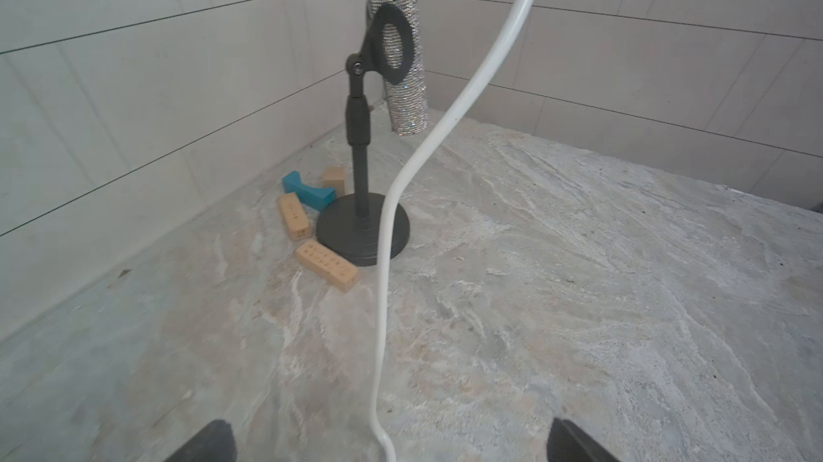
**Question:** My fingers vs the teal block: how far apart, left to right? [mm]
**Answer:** left: 99 mm

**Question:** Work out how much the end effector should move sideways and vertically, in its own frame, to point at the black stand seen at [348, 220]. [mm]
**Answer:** left: 53 mm / down: 70 mm

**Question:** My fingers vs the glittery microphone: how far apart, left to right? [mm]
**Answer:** right: 17 mm

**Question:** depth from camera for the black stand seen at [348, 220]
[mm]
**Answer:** around 397 mm

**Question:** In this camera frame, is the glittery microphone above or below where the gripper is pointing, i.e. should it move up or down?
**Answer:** up

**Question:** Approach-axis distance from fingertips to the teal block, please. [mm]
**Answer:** around 340 mm

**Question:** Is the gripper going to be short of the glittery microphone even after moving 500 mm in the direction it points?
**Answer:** nope

